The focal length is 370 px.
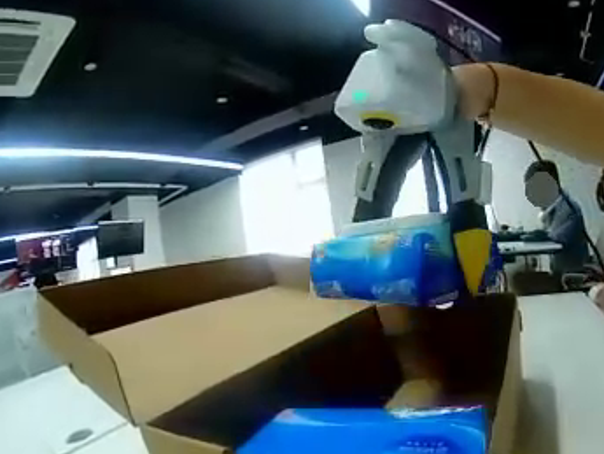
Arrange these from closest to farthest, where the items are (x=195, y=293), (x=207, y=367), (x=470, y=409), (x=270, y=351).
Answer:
1. (x=470, y=409)
2. (x=207, y=367)
3. (x=270, y=351)
4. (x=195, y=293)

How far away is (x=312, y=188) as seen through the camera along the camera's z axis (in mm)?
5243

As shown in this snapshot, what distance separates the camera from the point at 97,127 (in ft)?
11.493

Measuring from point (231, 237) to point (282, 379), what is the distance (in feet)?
18.284

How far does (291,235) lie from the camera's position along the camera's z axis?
17.574ft

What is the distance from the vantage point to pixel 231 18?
99.59 inches

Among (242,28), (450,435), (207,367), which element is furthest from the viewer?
(242,28)

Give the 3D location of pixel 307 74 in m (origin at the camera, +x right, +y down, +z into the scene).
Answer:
(-0.009, -1.634, 3.712)

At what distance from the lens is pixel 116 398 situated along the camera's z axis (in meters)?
0.148

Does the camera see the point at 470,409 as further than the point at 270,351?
No

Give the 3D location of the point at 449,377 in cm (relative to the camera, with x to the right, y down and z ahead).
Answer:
(14.7, 15.0, 32.7)

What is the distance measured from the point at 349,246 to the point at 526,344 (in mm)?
297

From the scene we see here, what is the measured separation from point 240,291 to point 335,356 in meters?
0.164

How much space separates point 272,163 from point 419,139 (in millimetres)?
5398

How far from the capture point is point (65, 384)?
0.586 m

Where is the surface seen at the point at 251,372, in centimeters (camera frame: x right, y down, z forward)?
(-3.3, 8.6, 21.1)

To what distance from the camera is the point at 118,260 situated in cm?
352.7

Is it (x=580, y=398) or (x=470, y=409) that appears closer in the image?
(x=470, y=409)

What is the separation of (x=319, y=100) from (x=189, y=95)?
1523mm

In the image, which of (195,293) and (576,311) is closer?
(195,293)

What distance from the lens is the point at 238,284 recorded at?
1.372 ft

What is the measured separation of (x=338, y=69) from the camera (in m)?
3.673

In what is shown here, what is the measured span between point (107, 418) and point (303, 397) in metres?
0.317
